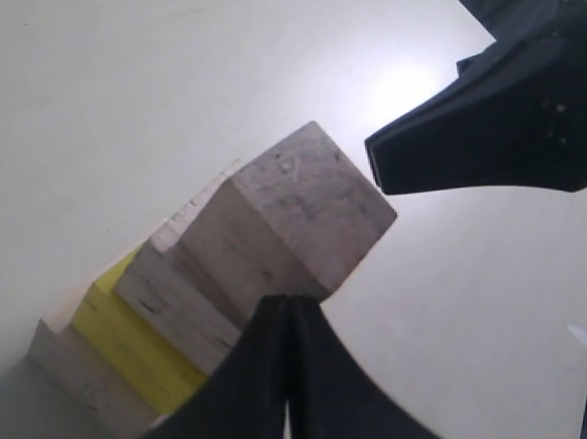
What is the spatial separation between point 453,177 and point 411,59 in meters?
0.477

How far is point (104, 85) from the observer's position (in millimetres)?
378

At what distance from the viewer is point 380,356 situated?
0.406 meters

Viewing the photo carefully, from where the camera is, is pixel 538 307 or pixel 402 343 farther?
pixel 538 307

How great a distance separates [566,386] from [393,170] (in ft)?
1.417

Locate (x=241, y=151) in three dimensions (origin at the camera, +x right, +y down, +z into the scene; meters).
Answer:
(-0.045, -0.059, 0.419)

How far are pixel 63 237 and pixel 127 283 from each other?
6.74 inches

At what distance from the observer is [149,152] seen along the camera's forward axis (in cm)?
37.3

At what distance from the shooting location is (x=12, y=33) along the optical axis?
356 millimetres

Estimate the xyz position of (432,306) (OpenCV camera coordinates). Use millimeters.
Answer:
(128, 80, 458)

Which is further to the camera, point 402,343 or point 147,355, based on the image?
point 402,343

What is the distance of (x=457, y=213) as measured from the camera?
53.6cm

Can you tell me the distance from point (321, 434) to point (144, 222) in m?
0.304

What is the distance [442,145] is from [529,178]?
0.112ft

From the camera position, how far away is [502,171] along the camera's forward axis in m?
0.184

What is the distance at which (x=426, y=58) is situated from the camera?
0.639m

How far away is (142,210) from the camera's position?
1.152ft

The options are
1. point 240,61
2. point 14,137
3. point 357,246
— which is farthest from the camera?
point 240,61

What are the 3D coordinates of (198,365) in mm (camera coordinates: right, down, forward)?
(-35, 54, 182)

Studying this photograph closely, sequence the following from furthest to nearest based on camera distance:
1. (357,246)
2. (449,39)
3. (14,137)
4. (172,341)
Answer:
(449,39), (14,137), (172,341), (357,246)

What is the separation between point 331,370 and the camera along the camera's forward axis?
0.084 metres

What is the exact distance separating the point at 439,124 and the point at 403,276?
0.294m

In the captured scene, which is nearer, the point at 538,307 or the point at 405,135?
the point at 405,135
